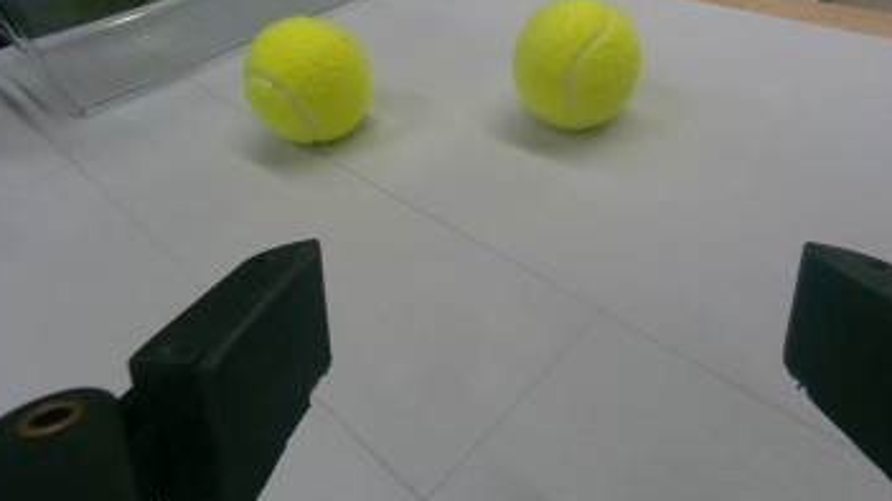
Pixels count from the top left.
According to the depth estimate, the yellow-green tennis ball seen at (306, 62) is 0.273 m from the camera.
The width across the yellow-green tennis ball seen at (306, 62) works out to 0.062 m.
